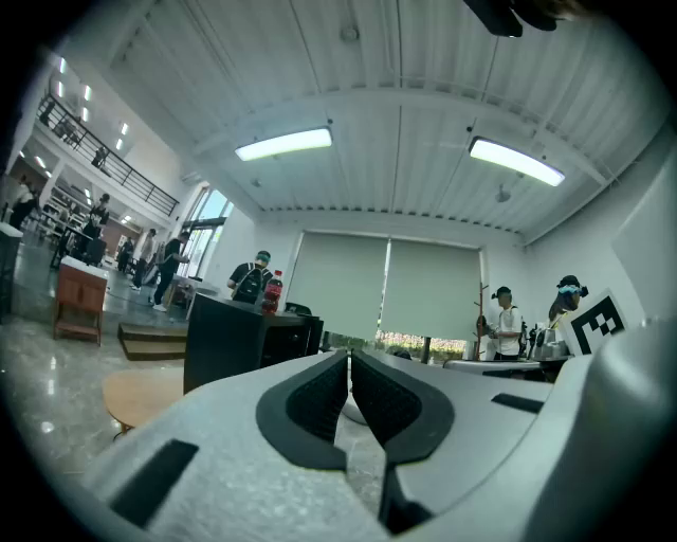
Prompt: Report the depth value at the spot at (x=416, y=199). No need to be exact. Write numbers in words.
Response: two hundred twenty-five centimetres

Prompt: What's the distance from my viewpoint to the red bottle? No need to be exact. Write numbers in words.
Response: fifty-five centimetres

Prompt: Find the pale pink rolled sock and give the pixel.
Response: not found

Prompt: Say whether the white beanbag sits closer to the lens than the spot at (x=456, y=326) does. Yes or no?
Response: not in the image

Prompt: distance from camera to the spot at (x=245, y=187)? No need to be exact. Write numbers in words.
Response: two hundred fifty-six centimetres

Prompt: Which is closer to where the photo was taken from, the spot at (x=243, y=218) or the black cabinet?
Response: the black cabinet

